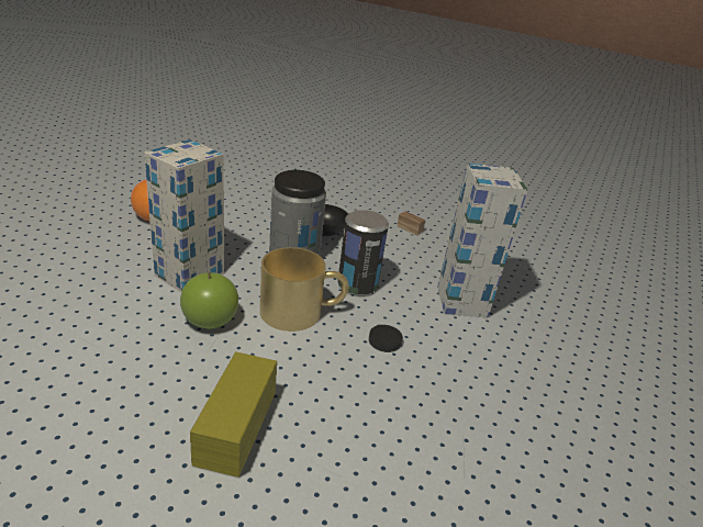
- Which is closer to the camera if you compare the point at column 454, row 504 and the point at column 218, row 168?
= point at column 454, row 504
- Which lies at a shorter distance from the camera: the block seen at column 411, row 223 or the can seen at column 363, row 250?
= can
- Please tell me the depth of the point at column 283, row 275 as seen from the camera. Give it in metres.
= 0.838
